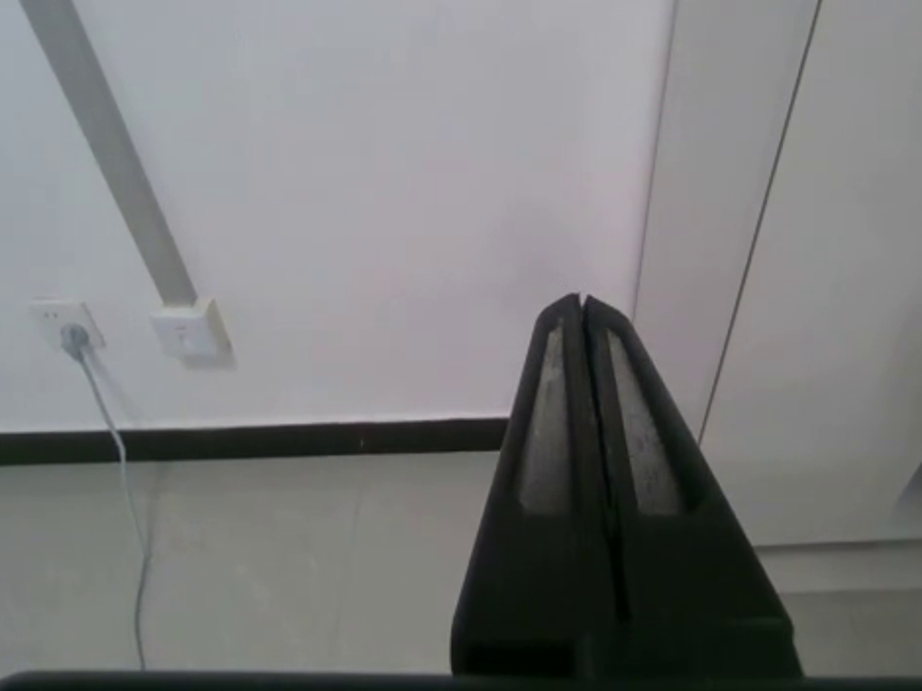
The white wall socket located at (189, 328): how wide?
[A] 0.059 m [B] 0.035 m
A
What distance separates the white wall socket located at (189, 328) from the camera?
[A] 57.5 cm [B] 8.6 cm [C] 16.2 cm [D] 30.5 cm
A
